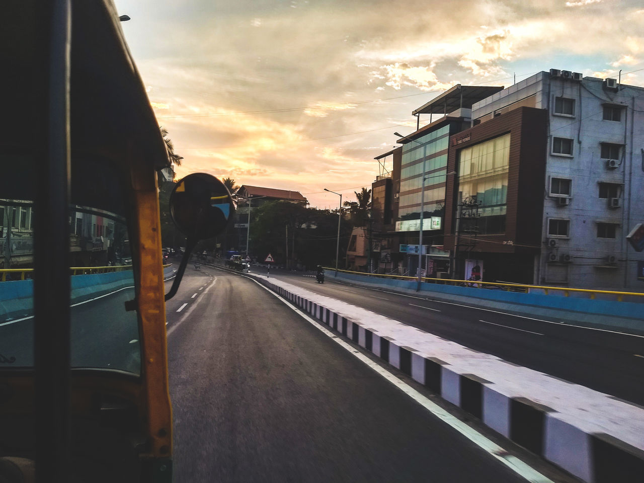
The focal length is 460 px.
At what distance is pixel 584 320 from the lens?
16.1 meters

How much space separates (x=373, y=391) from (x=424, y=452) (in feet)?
6.15

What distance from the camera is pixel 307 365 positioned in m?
7.02

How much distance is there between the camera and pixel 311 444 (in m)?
3.93

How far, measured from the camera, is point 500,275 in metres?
38.5

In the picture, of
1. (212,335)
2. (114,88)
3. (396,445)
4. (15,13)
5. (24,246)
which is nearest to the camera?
(15,13)

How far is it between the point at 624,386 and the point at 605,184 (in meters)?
37.0

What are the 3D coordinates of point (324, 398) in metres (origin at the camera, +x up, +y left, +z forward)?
(-1.81, -0.03, 5.32)

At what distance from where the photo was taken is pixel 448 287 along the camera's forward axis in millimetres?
27438

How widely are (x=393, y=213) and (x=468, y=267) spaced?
2385 centimetres

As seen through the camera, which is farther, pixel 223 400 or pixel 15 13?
pixel 223 400

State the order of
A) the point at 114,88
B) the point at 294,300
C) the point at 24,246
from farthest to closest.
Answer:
the point at 294,300, the point at 24,246, the point at 114,88

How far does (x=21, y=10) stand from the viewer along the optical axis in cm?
112

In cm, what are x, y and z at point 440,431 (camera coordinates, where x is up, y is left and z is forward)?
(-176, -110, 428)

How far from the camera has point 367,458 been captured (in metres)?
3.67

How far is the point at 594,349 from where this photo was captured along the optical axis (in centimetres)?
999

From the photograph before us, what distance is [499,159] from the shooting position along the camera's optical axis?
39.0 meters

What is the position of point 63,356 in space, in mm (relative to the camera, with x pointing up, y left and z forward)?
(-244, 547, 980)

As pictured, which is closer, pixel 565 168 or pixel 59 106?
pixel 59 106

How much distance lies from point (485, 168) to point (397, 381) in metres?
38.6

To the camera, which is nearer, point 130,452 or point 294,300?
point 130,452

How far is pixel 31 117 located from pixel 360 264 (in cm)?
7078

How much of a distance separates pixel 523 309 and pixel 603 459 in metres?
17.8
